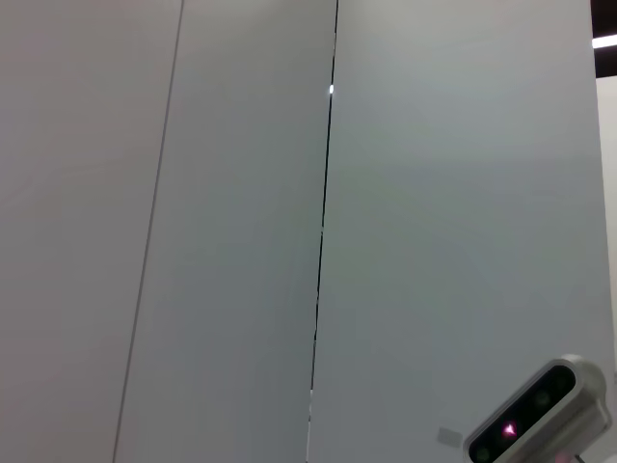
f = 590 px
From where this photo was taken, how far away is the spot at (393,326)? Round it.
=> roughly 33 inches
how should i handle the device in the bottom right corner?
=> gently, without touching its dark front
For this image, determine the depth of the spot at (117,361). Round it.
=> roughly 20 inches
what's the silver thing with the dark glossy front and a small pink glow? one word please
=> camera
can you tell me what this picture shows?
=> a close view of tall pale grey panels with thin seams between them, and part of a device poking in at the bottom right.
